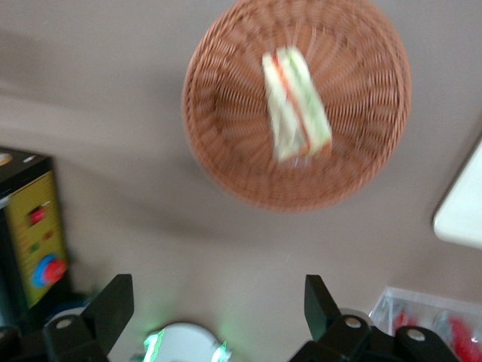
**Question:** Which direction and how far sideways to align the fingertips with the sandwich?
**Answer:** right: 0.074 m

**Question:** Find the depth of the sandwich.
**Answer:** 0.333 m

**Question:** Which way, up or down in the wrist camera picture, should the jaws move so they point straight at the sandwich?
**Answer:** up

